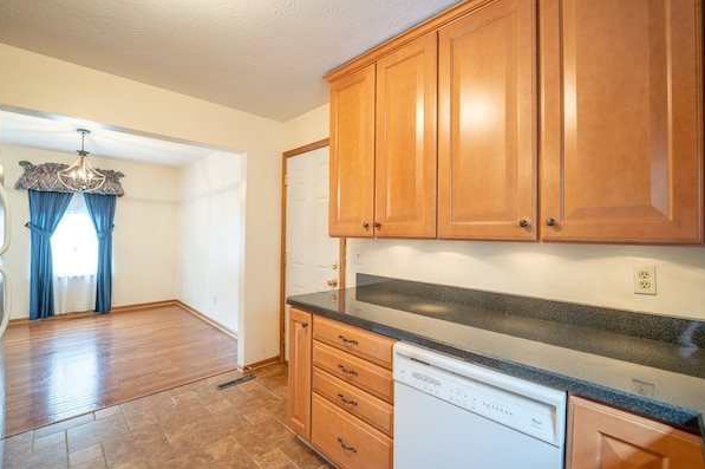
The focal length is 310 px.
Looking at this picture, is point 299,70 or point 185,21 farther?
point 299,70

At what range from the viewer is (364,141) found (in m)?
1.89

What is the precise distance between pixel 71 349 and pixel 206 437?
8.76 feet

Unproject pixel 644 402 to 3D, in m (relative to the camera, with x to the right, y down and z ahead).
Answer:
(0.75, 0.43, 0.79)

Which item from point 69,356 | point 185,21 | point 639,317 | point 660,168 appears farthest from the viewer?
point 69,356

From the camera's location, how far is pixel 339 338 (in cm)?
163

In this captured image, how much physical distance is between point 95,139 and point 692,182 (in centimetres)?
535

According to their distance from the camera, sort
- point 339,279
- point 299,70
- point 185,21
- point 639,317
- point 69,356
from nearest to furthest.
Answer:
point 639,317 < point 185,21 < point 299,70 < point 339,279 < point 69,356

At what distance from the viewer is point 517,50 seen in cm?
127

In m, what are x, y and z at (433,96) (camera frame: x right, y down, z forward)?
(0.41, -0.70, 1.55)

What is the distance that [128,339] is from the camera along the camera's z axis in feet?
12.8

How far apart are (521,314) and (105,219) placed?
586cm

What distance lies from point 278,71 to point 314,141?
0.77 metres

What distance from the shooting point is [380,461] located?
1.43 m

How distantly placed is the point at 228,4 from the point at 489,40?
125cm

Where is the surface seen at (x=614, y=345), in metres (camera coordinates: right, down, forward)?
(0.98, 0.41, 1.14)

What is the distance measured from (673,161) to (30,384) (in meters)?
4.44

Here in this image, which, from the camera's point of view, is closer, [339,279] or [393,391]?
[393,391]

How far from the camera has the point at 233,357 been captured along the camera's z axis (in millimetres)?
3402

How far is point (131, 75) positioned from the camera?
224cm

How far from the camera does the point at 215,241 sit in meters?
4.55

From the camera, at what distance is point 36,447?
197 centimetres

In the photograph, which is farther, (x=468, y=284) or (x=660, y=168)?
(x=468, y=284)
